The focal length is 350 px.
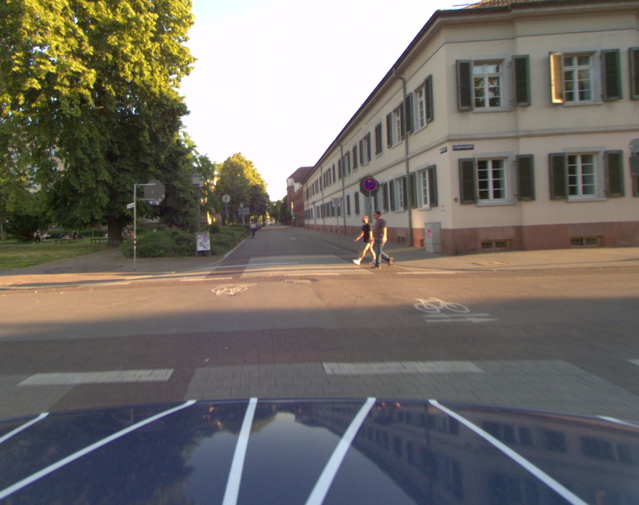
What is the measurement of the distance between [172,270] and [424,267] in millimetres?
8991

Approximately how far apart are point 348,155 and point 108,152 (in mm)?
17774

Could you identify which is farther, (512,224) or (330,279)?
(512,224)

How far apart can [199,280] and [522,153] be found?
11944mm

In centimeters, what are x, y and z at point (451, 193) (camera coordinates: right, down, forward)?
(449, -217, 1341)

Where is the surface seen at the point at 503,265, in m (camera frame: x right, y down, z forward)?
(5.28, 0.31, 11.75)

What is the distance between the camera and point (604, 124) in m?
13.8

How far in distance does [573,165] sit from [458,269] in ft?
29.5

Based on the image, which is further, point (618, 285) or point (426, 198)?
point (426, 198)

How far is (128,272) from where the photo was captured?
40.0 feet

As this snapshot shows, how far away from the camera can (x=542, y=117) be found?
44.0ft

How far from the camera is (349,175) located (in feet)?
93.6

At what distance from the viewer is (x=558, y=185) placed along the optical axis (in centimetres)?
1368

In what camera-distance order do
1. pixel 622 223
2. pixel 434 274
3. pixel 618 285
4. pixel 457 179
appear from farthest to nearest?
pixel 622 223
pixel 457 179
pixel 434 274
pixel 618 285

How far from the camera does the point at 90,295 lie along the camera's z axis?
8254 millimetres

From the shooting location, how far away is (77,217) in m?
18.5

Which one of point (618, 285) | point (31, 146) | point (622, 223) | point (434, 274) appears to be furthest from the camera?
point (31, 146)

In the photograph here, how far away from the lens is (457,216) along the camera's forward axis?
13460 mm

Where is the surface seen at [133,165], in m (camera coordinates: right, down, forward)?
(-11.91, -5.48, 19.98)

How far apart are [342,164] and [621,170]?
19.3 m

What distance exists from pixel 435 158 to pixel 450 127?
4.58 feet

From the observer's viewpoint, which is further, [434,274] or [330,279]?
[434,274]

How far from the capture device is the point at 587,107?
13653 millimetres
